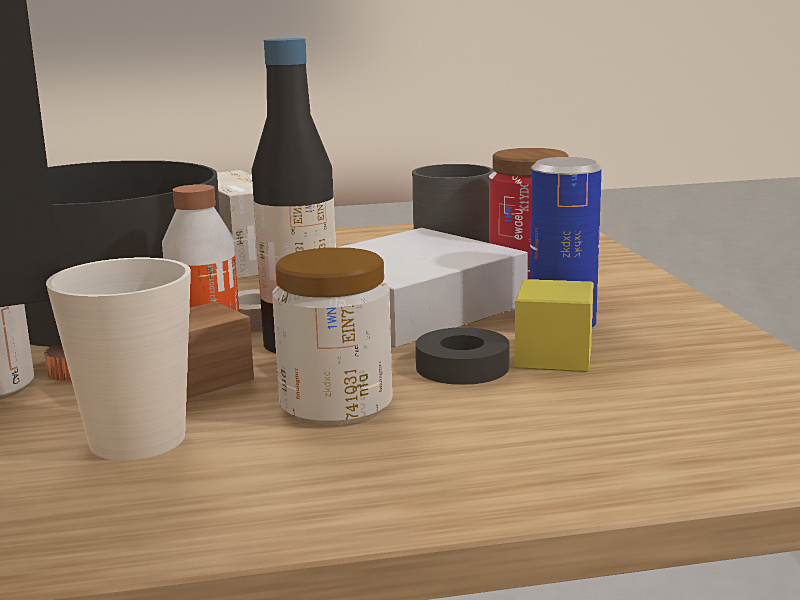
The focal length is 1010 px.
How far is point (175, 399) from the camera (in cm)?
60.9
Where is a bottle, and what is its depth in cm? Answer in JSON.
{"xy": [288, 174], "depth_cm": 72.8}
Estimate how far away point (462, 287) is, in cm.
81.5
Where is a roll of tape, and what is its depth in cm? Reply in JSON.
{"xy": [462, 364], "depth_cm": 70.1}
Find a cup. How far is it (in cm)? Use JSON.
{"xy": [126, 351], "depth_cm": 57.7}
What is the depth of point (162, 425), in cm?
60.6
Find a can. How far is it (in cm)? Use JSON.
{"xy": [566, 221], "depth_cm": 76.3}
